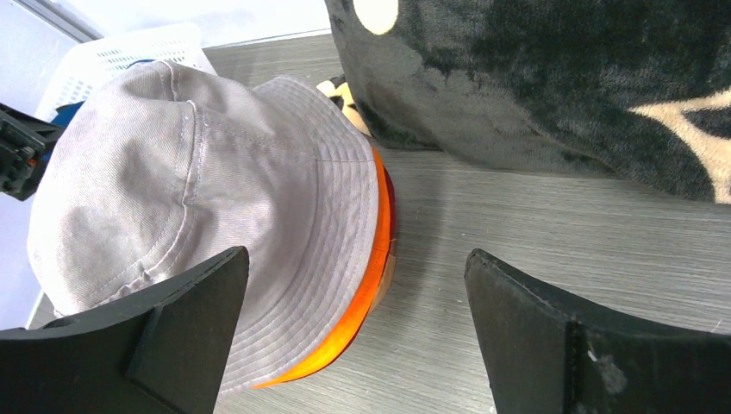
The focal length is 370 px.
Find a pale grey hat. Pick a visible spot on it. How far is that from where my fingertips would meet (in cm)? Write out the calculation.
Where the fingertips would meet: at (353, 256), depth ≈ 14.9 cm
Pale grey hat: at (202, 166), depth ≈ 17.9 cm
Forward = object depth − fingertip depth = 17.9 − 14.9 = 3.0 cm
Right of the fingertips ≈ -7.3 cm
Down from the fingertips ≈ -4.0 cm
Straight-line distance = √(forward² + right² + down²) = √(3.0² + (-7.3)² + (-4.0)²) = 8.8 cm
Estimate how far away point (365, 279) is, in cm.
26.4
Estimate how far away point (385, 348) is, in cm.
36.4
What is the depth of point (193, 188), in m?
0.18
